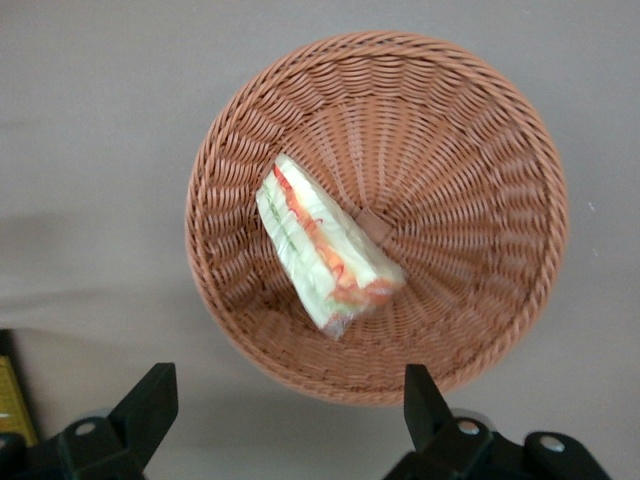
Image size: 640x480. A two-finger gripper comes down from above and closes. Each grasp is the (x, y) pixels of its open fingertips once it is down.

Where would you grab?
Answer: [[280, 285], [360, 220]]

